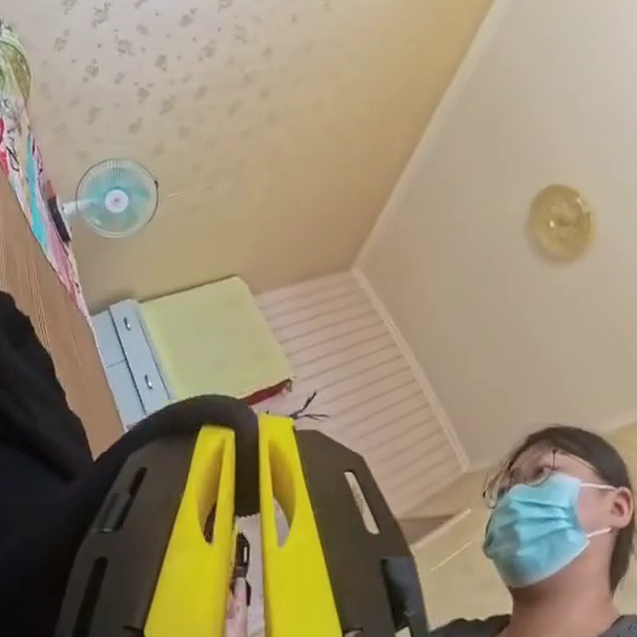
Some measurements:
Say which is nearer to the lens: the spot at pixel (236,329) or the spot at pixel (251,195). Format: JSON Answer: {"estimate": "spot at pixel (251,195)"}
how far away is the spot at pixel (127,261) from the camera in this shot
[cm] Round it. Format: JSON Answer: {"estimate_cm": 263}
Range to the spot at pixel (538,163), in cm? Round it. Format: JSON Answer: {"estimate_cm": 249}
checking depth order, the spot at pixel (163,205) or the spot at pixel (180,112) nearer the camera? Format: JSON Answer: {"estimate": "spot at pixel (180,112)"}
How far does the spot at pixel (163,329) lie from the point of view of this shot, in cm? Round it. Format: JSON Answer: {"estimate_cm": 300}
